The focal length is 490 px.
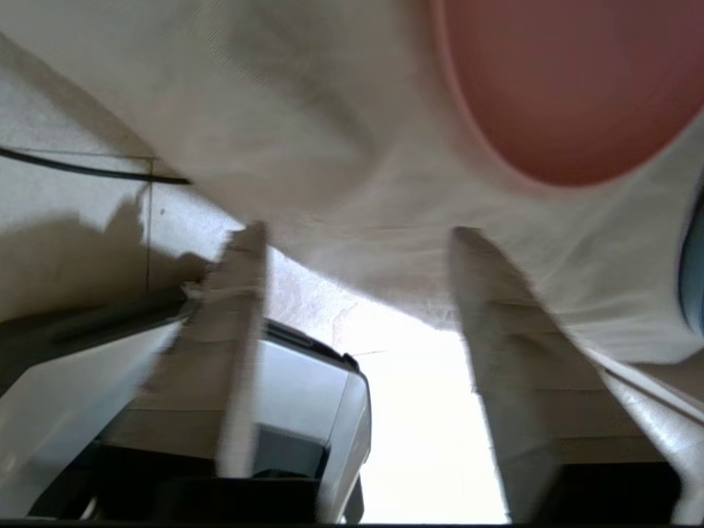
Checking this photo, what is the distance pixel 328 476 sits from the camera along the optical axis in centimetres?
59.6

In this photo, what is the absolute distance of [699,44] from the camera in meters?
0.267

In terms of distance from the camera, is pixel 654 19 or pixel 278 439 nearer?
pixel 654 19

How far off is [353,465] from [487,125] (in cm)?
50.6

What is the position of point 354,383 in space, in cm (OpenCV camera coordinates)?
(0.2, 14.0, 57.0)

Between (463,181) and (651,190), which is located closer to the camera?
(463,181)

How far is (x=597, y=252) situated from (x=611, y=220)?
0.080ft

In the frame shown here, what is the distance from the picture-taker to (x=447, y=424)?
108.4 cm

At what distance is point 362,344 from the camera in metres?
0.881

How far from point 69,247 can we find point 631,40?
59.4 centimetres

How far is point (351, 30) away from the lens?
0.615 feet

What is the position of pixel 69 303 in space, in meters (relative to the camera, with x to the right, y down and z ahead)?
(-0.363, 0.051, 0.602)

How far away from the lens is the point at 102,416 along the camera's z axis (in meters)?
0.424

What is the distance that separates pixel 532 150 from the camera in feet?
0.812

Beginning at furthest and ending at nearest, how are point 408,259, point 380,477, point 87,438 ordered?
point 380,477
point 87,438
point 408,259

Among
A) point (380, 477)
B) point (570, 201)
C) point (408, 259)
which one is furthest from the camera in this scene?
point (380, 477)

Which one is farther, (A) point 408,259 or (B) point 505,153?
(A) point 408,259

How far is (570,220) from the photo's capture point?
0.974 feet

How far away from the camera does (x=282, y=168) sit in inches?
9.82

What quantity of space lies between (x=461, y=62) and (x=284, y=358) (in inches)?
14.47

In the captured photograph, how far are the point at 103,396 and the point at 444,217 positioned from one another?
34.0 centimetres

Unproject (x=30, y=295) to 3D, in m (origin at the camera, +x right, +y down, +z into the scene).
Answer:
(-0.396, 0.039, 0.573)

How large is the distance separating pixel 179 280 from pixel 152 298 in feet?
0.721
